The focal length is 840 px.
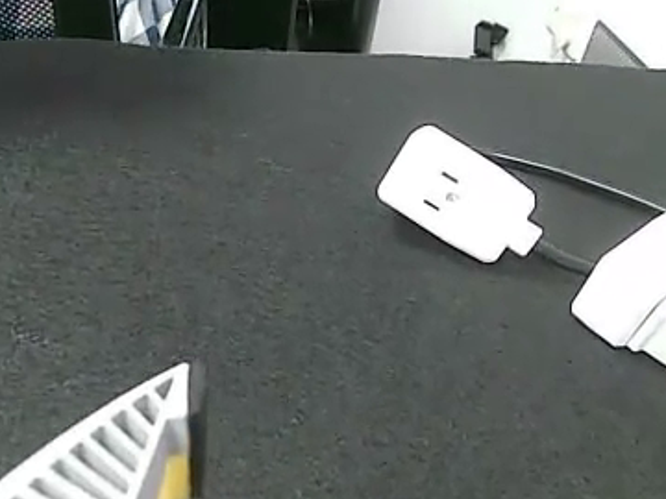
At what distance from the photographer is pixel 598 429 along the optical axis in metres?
0.251

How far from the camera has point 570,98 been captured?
402 mm

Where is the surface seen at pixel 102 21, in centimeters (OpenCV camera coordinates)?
(-12.9, -12.9, 46.2)

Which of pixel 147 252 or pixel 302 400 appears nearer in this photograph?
pixel 302 400

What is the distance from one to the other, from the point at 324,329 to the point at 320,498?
60 millimetres

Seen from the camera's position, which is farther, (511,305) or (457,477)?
(511,305)

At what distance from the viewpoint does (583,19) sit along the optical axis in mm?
1316

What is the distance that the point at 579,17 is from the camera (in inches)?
52.25

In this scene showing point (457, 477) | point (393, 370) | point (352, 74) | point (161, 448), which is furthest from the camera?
point (352, 74)

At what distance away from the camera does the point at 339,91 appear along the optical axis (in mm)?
378

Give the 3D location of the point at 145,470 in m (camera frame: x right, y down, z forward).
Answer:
(-0.024, 0.028, 0.105)

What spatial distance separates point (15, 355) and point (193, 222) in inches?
3.22

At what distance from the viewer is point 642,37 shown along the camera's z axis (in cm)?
116.3

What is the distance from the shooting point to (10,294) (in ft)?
0.832

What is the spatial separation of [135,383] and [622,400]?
143 millimetres

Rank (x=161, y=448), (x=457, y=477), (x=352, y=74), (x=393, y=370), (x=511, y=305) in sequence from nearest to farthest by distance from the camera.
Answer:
(x=161, y=448)
(x=457, y=477)
(x=393, y=370)
(x=511, y=305)
(x=352, y=74)

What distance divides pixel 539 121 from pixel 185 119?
15.6 centimetres

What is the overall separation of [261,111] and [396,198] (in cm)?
8.7

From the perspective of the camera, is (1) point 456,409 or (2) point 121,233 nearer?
(1) point 456,409

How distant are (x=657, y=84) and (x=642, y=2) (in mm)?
819

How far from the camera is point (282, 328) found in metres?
0.261

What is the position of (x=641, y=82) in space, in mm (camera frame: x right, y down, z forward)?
(147, -81, 425)

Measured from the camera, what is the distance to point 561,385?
0.262 meters
